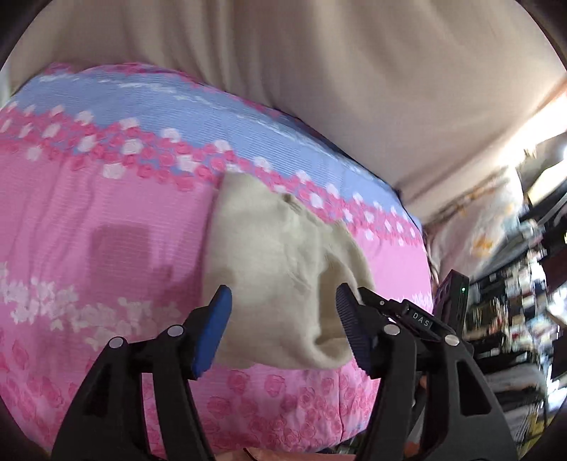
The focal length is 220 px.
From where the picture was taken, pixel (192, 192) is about 31.3 cm away.
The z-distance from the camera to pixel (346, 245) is 41.7 cm.
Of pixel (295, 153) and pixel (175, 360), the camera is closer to pixel (175, 360).
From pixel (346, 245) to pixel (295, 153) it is 24.5 cm.
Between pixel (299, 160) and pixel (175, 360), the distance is 48.8 cm.
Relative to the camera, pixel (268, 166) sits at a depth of 43.0 cm.
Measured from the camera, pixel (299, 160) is 49.3 cm away.
